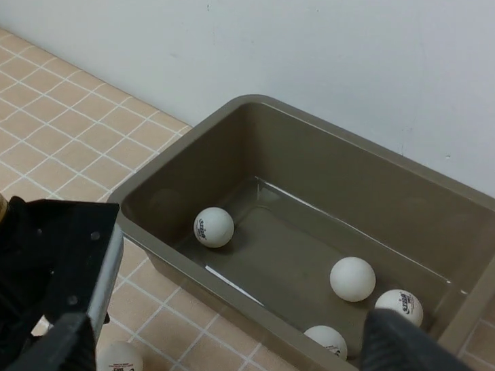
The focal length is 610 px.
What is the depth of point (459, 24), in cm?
46.8
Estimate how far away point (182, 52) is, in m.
0.693
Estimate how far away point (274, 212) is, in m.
0.648
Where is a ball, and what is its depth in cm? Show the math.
Location: (354, 279)
Edges: (336, 263), (368, 295)
Span in pixels = √((368 - 336)² + (295 - 263)²) = 45 px
Physical span ≈ 3.9 cm
Distance = focal length · physical span / span in pixels = 610 · 3.9 / 45 = 52.9 cm
